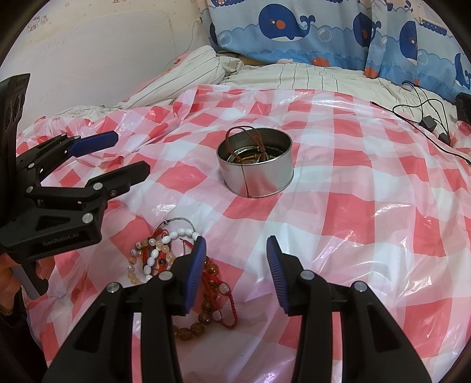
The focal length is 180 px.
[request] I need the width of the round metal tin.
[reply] 0.088 m
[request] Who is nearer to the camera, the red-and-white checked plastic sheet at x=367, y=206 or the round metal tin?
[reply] The red-and-white checked plastic sheet
